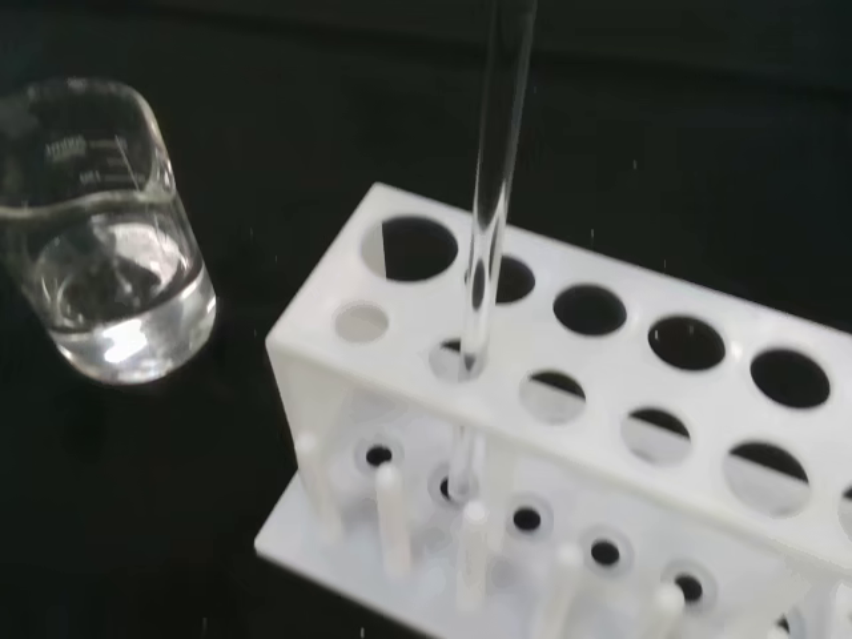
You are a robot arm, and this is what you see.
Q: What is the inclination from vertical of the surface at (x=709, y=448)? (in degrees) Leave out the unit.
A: 88
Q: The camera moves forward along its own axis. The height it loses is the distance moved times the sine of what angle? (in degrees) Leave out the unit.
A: 54
